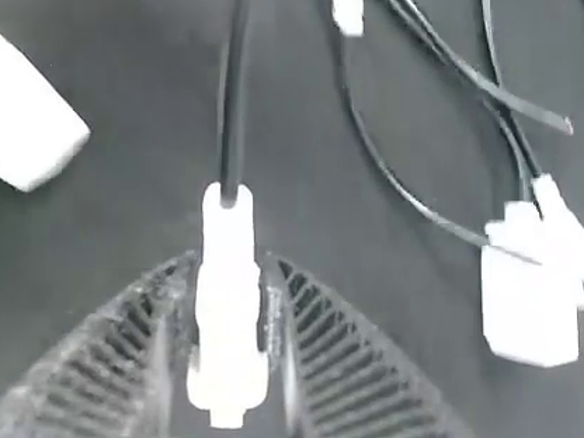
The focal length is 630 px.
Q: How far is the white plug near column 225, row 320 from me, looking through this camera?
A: about 12.0 centimetres
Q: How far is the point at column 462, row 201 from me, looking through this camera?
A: about 26.5 centimetres
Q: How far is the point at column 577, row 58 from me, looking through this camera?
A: about 27.2 centimetres
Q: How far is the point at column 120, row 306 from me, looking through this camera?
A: about 11.3 centimetres
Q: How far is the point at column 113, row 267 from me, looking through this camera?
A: about 23.6 centimetres
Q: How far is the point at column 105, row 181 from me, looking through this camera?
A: about 23.4 centimetres
